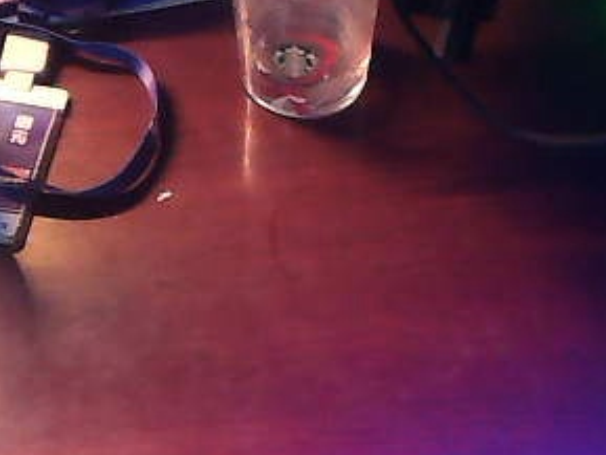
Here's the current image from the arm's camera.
1. What's the range from the camera to the spot at column 139, row 424? I need it in cm. Tell me briefly.
Somewhere near 43.5 cm.
2. Say whether the card is located less than 100 cm from the camera that shot this. Not visible? Then just say 'can't see it'.
yes
